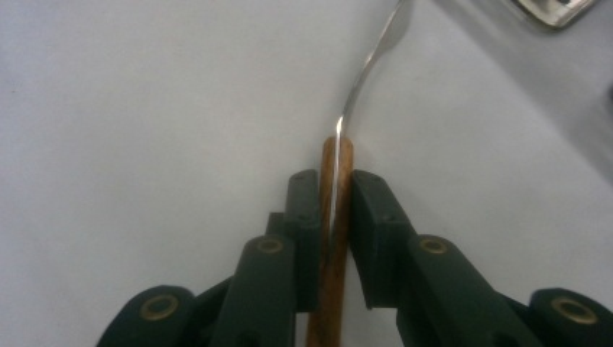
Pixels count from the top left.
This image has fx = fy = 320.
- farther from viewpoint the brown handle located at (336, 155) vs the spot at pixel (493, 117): The spot at pixel (493, 117).
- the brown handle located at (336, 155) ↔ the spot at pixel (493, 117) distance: 77mm.
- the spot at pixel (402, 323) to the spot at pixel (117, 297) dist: 95mm.
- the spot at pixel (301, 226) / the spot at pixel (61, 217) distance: 99mm.
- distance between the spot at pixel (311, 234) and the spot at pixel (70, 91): 120mm.
